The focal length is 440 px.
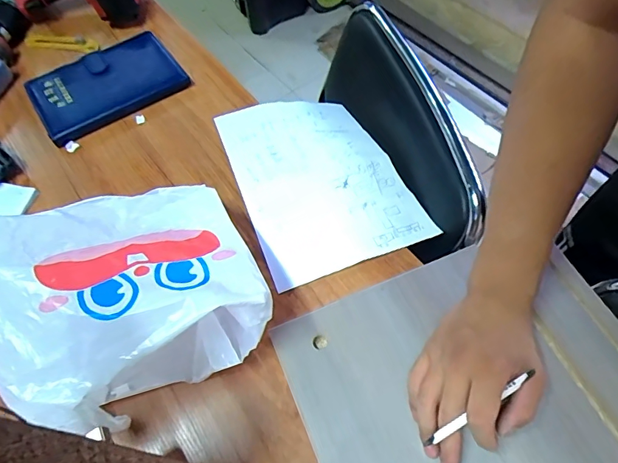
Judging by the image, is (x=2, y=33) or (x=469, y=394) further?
(x=2, y=33)

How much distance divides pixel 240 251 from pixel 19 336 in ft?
0.612

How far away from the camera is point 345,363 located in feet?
1.446

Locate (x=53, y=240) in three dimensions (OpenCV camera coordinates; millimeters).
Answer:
(-228, 8, 392)

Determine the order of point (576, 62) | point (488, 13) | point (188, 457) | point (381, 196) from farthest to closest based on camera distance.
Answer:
point (488, 13), point (381, 196), point (188, 457), point (576, 62)

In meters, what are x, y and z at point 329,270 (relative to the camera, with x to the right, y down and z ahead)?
(0.024, 0.045, 0.503)

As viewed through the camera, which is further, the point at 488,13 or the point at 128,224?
the point at 488,13

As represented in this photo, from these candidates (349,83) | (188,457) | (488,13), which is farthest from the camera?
(488,13)

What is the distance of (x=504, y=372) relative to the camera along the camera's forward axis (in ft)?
1.201

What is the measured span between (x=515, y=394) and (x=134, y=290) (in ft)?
1.089

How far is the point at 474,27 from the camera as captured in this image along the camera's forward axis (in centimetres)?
168.1

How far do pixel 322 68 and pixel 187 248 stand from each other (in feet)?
4.981

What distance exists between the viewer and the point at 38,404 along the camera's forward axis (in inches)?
13.37

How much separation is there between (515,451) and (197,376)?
0.311 meters

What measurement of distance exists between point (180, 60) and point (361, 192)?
14.17 inches

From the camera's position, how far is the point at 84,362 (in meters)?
0.344

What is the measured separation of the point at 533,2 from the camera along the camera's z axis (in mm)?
1647

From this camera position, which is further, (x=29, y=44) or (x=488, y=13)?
(x=488, y=13)

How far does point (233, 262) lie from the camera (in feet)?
1.308

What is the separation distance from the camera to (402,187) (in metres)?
0.577

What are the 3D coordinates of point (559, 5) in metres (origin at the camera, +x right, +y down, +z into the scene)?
(0.188, -0.170, 0.328)

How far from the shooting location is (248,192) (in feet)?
1.843

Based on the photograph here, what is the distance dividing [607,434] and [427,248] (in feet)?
0.799
